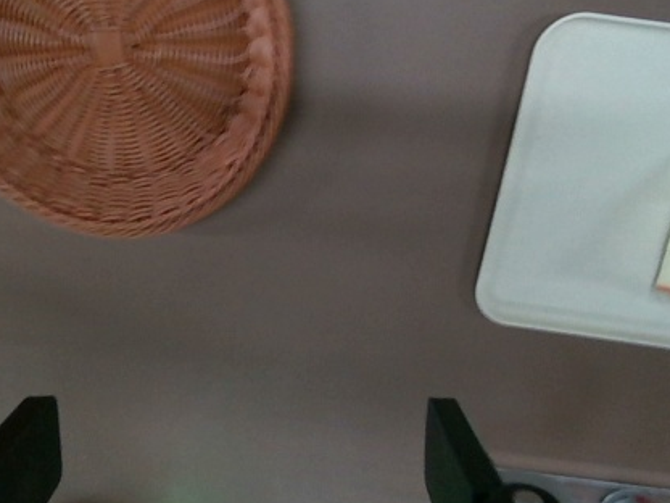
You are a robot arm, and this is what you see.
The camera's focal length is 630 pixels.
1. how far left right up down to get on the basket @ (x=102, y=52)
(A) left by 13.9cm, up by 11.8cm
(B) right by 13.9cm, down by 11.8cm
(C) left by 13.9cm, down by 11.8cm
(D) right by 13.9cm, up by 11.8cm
A
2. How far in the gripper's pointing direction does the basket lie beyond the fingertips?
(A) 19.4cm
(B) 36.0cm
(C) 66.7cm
B
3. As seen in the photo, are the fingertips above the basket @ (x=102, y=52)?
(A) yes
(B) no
B
